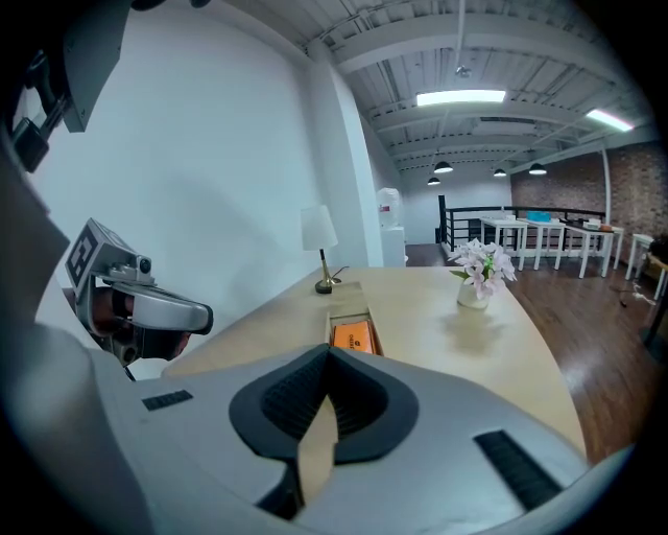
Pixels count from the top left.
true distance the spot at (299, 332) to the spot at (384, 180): 381.4 cm
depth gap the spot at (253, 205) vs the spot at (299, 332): 18.3 cm
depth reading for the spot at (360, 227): 119.2 cm
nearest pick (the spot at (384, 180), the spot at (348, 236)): the spot at (348, 236)
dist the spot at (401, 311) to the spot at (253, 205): 74.7 cm
